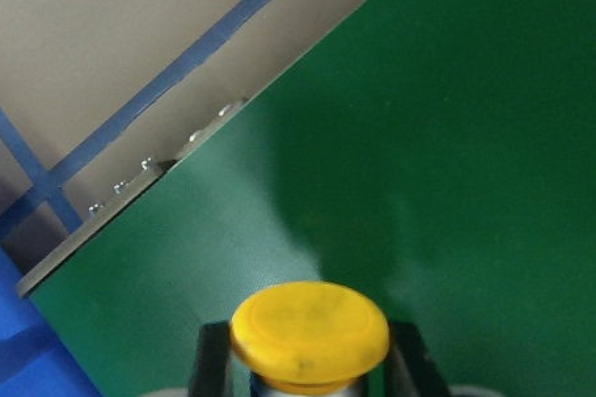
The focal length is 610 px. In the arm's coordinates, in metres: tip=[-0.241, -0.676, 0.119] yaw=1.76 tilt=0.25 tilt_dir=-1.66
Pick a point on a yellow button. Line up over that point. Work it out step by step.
Yellow button: pixel (309, 337)
Where the gripper would land: (305, 359)
Error right in the picture ≈ 0.005 m
Error up in the picture ≈ 0.013 m
Picture right, in the arm's axes = (cos(yaw), sin(yaw)) = (cos(1.76), sin(1.76)) = (-0.188, 0.982)
Picture up, in the arm's axes = (-sin(yaw), cos(yaw)) = (-0.982, -0.188)
Move = error right × picture right + error up × picture up = 0.005 × (-0.188, 0.982) + 0.013 × (-0.982, -0.188) = (-0.014, 0.002) m
Goal = tip + move = (-0.241, -0.676) + (-0.014, 0.002) = (-0.255, -0.674) m
Length of the move = √((-0.014)² + 0.002²) = 0.014 m
Lined up before moving (within 0.02 m)? 0.014 < 0.02, so yes
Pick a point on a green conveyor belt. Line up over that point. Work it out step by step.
Green conveyor belt: pixel (460, 160)
Where the gripper would land: (305, 359)
Error right in the picture ≈ 0.042 m
Error up in the picture ≈ 0.051 m
Picture right, in the arm's axes = (cos(yaw), sin(yaw)) = (cos(1.76), sin(1.76)) = (-0.188, 0.982)
Picture up, in the arm's axes = (-sin(yaw), cos(yaw)) = (-0.982, -0.188)
Move = error right × picture right + error up × picture up = 0.042 × (-0.188, 0.982) + 0.051 × (-0.982, -0.188) = (-0.058, 0.032) m
Goal = tip + move = (-0.241, -0.676) + (-0.058, 0.032) = (-0.299, -0.644) m
Length of the move = √((-0.058)² + 0.032²) = 0.066 m
Lined up before moving (within 0.02 m)? 0.066 ≥ 0.02, so no
